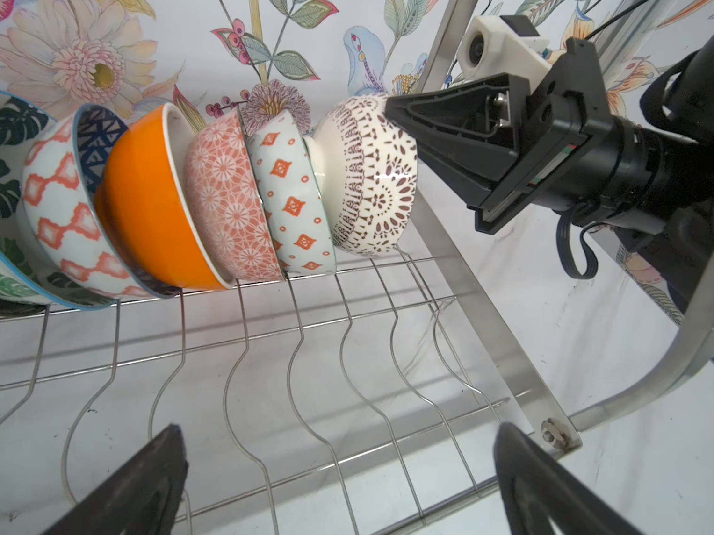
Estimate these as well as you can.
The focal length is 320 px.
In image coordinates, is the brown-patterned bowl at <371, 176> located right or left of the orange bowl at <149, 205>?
Right
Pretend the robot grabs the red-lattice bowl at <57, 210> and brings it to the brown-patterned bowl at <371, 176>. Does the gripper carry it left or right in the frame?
Right
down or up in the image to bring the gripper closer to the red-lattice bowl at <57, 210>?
Up
